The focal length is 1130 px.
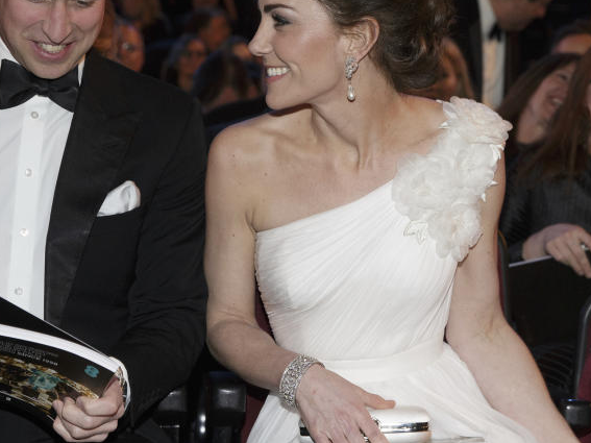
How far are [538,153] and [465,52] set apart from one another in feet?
8.67

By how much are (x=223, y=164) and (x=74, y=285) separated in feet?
1.64

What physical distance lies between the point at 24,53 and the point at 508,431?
1494mm

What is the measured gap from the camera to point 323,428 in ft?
8.27

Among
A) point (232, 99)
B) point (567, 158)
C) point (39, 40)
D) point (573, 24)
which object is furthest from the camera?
point (573, 24)

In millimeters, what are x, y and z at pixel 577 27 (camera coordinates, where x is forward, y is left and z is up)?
(7071, -1750, 1204)

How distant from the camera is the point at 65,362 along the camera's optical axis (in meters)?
2.19

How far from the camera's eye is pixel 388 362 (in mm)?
2874

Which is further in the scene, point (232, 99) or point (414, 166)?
point (232, 99)

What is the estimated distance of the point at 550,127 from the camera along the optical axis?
455cm

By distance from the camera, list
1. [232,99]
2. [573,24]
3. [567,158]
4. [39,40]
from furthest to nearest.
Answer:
[573,24] > [232,99] > [567,158] > [39,40]

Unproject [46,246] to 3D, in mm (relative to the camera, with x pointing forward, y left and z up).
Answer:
(2659, 593, -60)

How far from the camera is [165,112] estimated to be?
289cm

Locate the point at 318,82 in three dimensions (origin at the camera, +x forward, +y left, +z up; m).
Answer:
(2.80, -0.06, 0.35)

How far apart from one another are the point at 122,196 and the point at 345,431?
80cm

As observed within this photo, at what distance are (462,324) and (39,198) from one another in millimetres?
1144

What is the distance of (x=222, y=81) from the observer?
5.89 meters

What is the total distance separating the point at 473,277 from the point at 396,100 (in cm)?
51

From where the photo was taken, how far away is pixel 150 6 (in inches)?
390

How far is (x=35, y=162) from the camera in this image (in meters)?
2.73

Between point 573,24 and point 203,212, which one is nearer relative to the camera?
point 203,212

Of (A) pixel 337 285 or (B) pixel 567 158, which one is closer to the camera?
(A) pixel 337 285

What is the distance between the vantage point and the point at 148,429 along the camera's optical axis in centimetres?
270
